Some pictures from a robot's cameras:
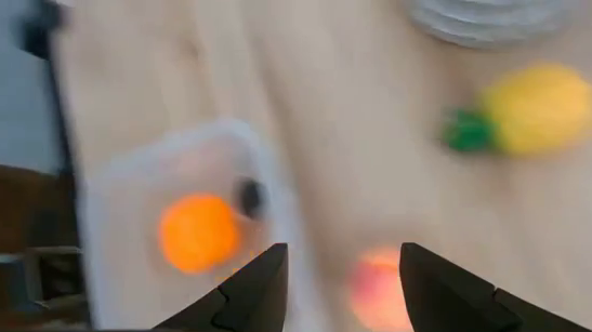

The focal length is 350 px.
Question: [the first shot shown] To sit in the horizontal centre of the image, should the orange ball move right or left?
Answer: right

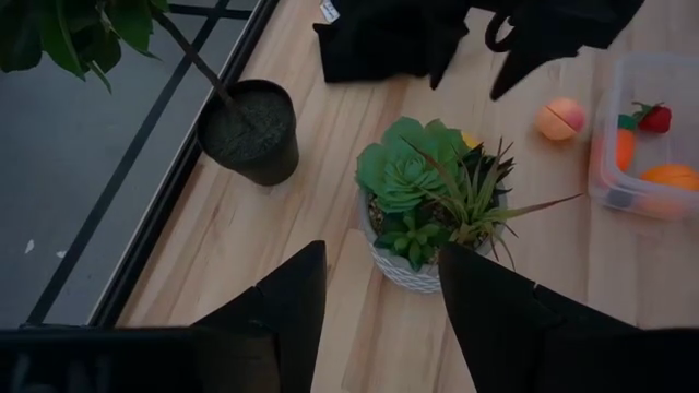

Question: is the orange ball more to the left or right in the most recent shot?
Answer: right

